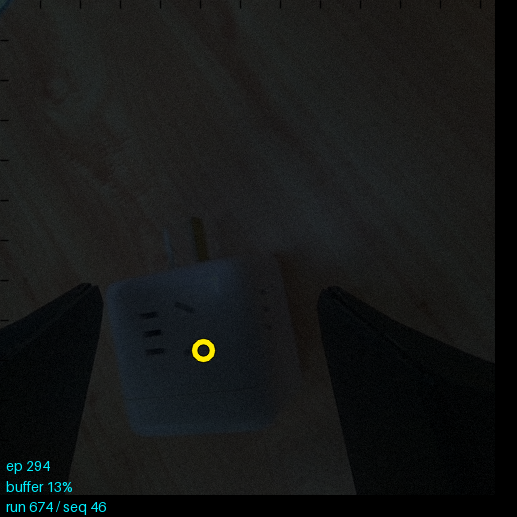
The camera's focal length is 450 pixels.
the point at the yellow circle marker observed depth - 147 millimeters
